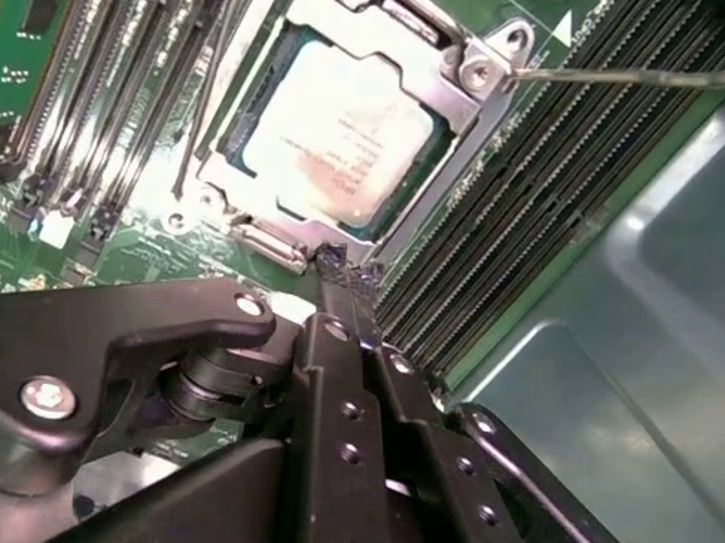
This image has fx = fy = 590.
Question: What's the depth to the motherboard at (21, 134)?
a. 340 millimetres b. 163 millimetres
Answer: b

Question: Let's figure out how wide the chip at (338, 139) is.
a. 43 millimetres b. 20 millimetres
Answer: a

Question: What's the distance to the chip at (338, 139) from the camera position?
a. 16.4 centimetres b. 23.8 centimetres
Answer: a

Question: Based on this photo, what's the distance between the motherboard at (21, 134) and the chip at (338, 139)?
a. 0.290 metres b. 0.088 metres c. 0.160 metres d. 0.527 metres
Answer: b

